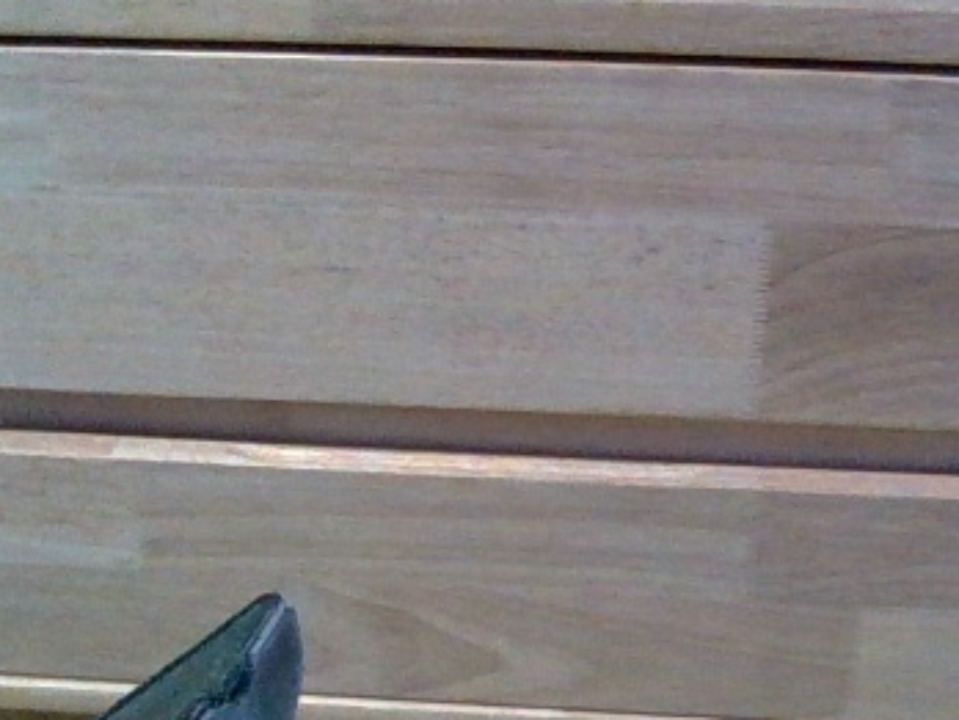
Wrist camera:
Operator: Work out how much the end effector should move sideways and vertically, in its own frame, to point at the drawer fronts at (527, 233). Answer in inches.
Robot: 1.8 inches to the left and 2.6 inches down
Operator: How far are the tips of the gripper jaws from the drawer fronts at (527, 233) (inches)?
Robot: 11.7 inches
